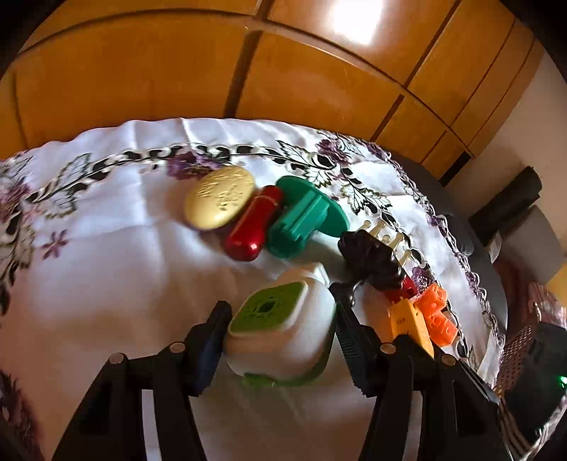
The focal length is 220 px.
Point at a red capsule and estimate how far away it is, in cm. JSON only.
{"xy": [245, 240], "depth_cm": 14.2}
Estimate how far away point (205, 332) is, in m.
0.083
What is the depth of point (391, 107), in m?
0.411
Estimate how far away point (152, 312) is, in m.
0.108
